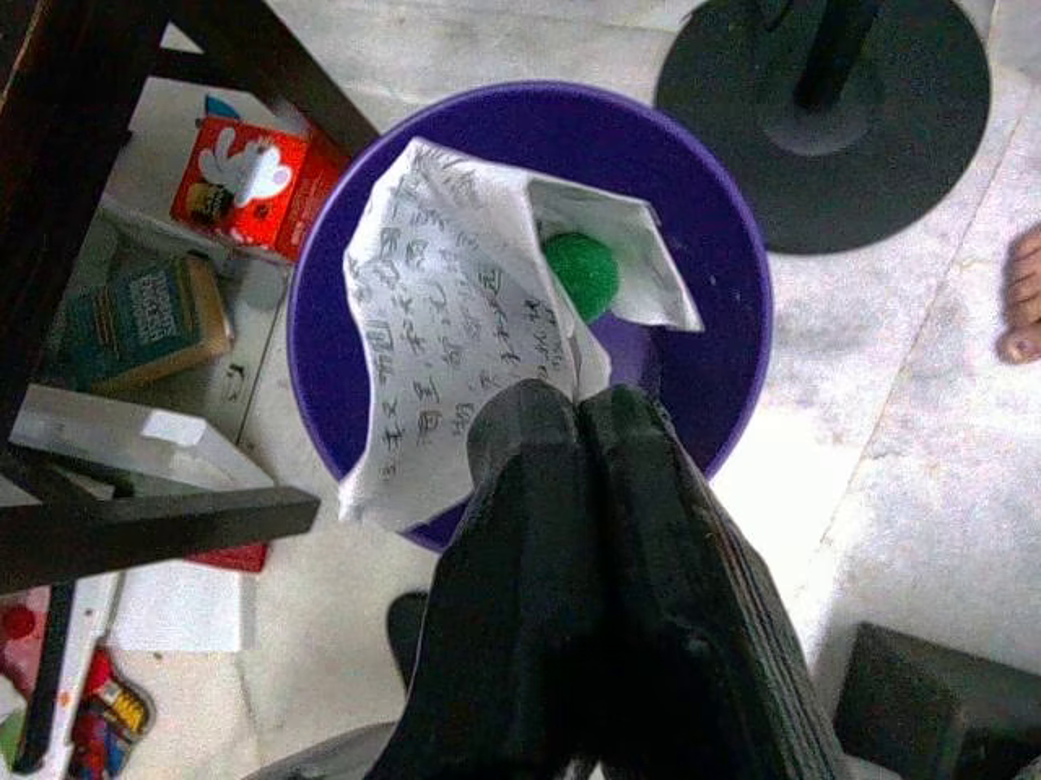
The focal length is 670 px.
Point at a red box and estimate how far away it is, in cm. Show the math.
Location: (254, 187)
Edge pixels: (237, 245), (278, 131)
Span in the image = sqrt((278 - 237)^2 + (245 - 131)^2) = 121 px
Real span ≈ 11.4 cm
Depth = focal length * real span / span in the image = 670 * 11.4 / 121 = 63.1 cm
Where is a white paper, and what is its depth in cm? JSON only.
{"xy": [461, 309], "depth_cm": 14.0}
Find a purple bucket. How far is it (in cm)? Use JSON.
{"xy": [591, 137], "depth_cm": 39.3}
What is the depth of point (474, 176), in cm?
12.7
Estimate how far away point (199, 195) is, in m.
0.644
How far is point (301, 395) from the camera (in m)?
0.389
